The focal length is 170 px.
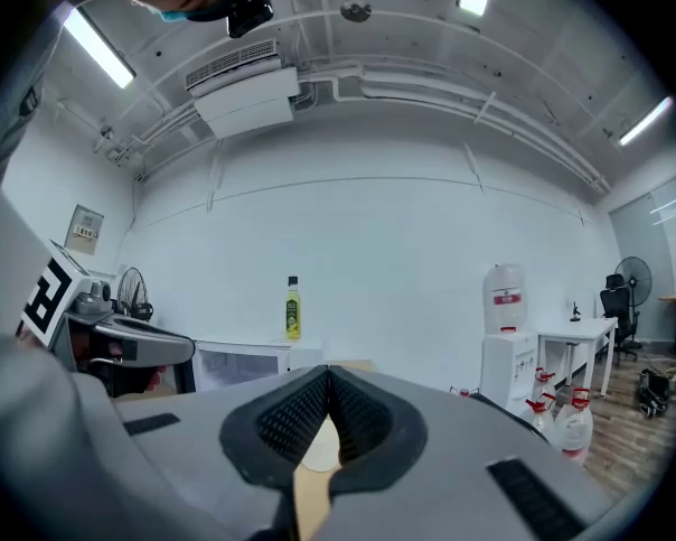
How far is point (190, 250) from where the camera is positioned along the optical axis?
1.26 m

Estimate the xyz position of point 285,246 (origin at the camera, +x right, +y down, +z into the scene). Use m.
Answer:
(-0.383, -0.176, 1.214)

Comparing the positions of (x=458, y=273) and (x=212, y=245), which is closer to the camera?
(x=458, y=273)

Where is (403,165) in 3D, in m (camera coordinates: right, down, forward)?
(0.586, -0.945, 1.346)

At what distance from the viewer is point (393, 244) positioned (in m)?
1.18

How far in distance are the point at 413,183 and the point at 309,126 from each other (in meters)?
1.27

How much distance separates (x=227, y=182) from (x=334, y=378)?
1950mm

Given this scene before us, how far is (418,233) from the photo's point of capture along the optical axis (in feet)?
3.91

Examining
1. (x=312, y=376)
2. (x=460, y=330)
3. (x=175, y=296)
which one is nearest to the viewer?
(x=312, y=376)

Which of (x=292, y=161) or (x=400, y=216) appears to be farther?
(x=292, y=161)

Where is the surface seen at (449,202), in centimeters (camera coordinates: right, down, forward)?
(93.8, -58.4, 124.7)

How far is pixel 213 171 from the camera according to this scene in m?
1.39

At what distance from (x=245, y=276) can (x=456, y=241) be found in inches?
64.38

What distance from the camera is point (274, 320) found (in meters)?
1.10

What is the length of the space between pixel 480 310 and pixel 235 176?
2.44m

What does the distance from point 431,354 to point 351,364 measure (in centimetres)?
55.1

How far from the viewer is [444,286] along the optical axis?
1.09m

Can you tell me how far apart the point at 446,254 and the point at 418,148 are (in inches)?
43.66

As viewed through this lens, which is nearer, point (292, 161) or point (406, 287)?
point (406, 287)

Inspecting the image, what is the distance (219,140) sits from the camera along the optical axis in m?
1.44

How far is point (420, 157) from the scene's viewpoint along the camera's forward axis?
53.82 inches

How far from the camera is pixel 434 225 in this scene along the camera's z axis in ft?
3.94

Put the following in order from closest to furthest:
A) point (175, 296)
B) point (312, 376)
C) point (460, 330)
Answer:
point (312, 376) → point (460, 330) → point (175, 296)
